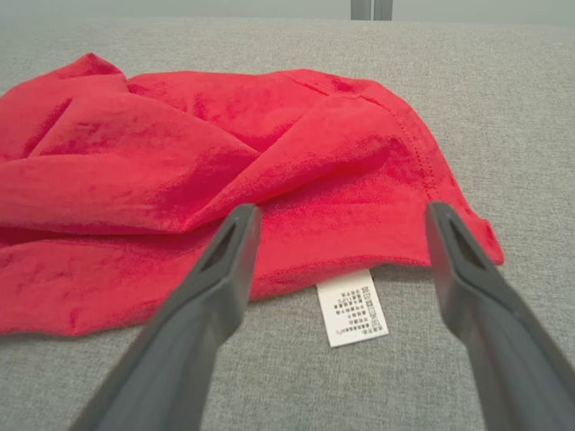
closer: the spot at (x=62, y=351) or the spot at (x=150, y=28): The spot at (x=62, y=351)
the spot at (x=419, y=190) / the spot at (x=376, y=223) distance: 0.03m
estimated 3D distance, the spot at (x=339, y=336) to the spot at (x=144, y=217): 0.10m
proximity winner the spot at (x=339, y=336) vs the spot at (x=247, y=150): The spot at (x=339, y=336)
